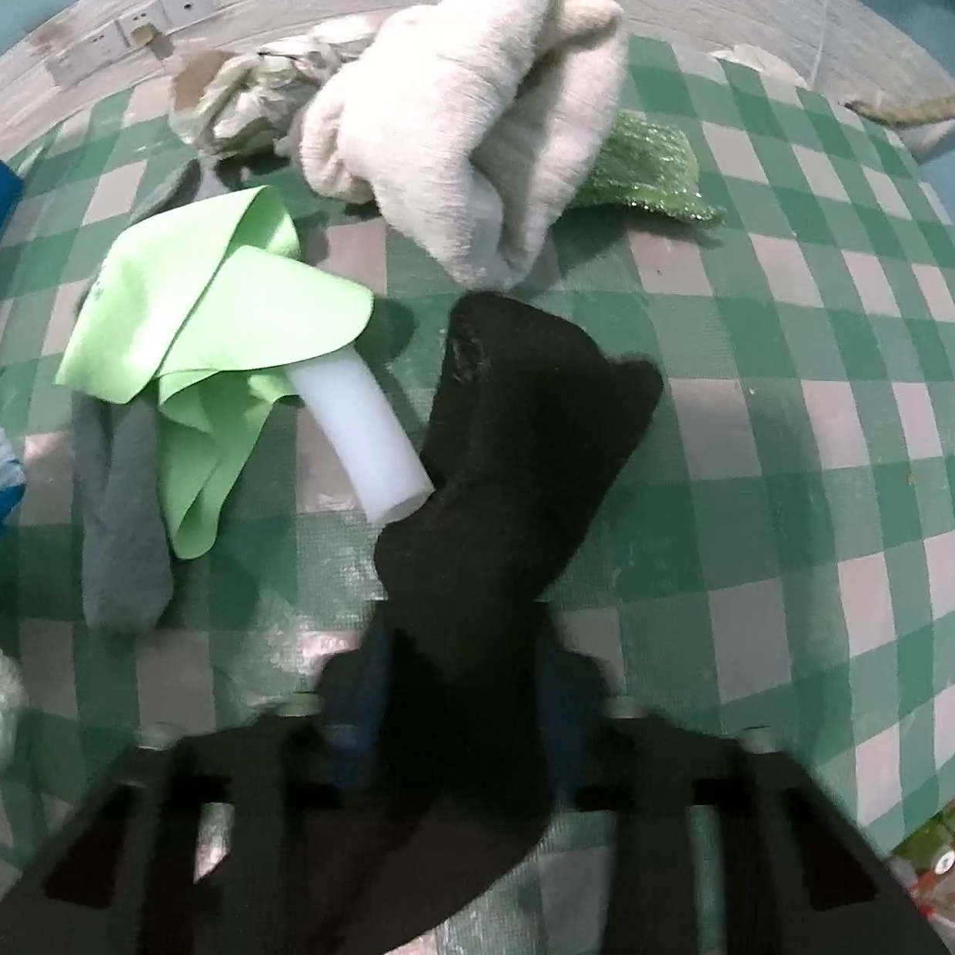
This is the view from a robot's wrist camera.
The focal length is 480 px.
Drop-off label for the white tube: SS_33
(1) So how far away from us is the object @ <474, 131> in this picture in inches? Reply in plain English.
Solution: 3.2 inches.
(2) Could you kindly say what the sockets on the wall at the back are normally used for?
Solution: They are normally used for plugging in electrical devices to give them power.
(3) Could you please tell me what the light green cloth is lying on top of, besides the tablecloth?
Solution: A dark grey fabric item
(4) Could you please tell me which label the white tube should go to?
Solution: SS_33
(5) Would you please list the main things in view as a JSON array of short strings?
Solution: ["light green cloth", "white tube", "black fabric item", "dark grey fabric item", "bundled cream cloth", "green translucent wrap", "crumpled pale item", "checked tablecloth", "wall sockets"]
